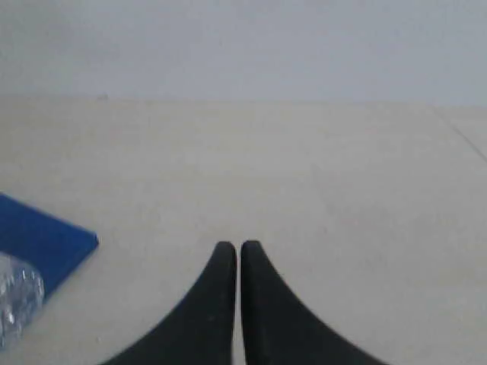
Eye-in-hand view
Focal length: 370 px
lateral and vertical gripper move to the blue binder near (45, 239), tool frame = 7.5in left, 5.0in down
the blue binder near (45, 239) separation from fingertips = 12.6in
